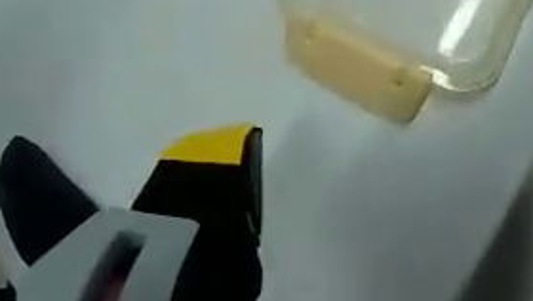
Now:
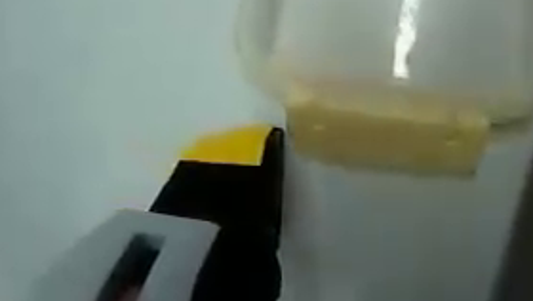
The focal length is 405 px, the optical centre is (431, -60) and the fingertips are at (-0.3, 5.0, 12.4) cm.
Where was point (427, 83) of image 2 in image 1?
[397, 38]
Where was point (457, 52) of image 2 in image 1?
[430, 24]
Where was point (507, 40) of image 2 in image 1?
[473, 28]
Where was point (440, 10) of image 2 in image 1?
out of view
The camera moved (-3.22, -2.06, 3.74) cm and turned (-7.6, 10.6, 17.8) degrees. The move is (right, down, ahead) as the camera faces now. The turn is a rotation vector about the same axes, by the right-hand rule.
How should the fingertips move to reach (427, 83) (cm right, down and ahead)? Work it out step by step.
Same point in image 1: (397, 38)
Lens distortion: small
Corrected for the turn = (397, 38) rotated by (7.6, -10.6, -17.8) degrees = (346, 2)
Parallax in x = 346 − 427 = -81 px
Pixels from centre = 346 − 431 = -85 px
Depth = (focal length × move right − pixels from centre × move ahead) / parallax = (405 × (-3.22) − (-85) × 3.74) / (-81) = (-1304.1 − (-317.9)) / (-81) = -986.2 / (-81) = 12.2 cm
Right of the camera ≈ -0.1 cm
Down from the camera ≈ 4.5 cm
Offset = (right, down, depth) − fingertips = (-0.1, 4.5, 12.2) − (-0.3, 5.0, 12.4) = (0.2, -0.5, -0.2) cm
Would the fingertips close on that exact spot? yes
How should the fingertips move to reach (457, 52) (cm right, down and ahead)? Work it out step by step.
Same point in image 1: (430, 24)
Lens distortion: small
Corrected for the turn = (430, 24) rotated by (7.6, -10.6, -17.8) degrees = (374, -22)
Parallax in x = 374 − 457 = -83 px
Pixels from centre = 374 − 431 = -57 px
Depth = (focal length × move right − pixels from centre × move ahead) / parallax = (405 × (-3.22) − (-57) × 3.74) / (-83) = (-1304.1 − (-213.18)) / (-83) = -1090.92 / (-83) = 13.1 cm
Right of the camera = (x − centre x) × depth / focal length = (457 − 431) × 13.1 / 405 = 0.8 cm
Down from the camera = (y − centre y) × depth / focal length = (52 − (-60)) × 13.1 / 405 = 3.6 cm
Offset = (right, down, depth) − fingertips = (0.8, 3.6, 13.1) − (-0.3, 5.0, 12.4) = (1.1, -1.4, 0.7) cm
Would the fingertips close on that exact spot? maybe
